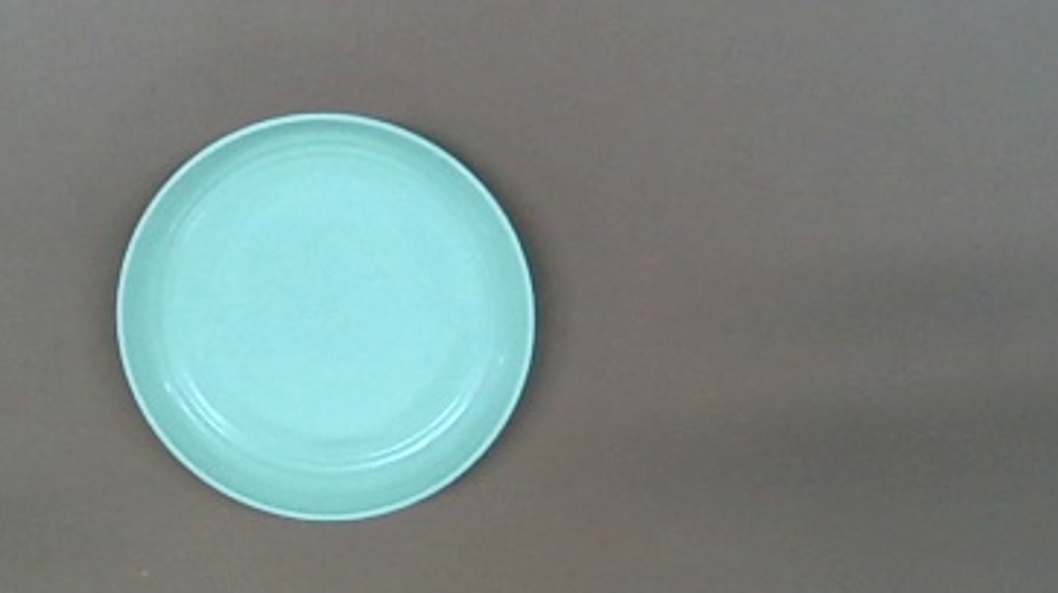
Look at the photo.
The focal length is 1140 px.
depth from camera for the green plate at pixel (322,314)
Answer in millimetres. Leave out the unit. 557
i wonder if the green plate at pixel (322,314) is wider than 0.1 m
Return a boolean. true
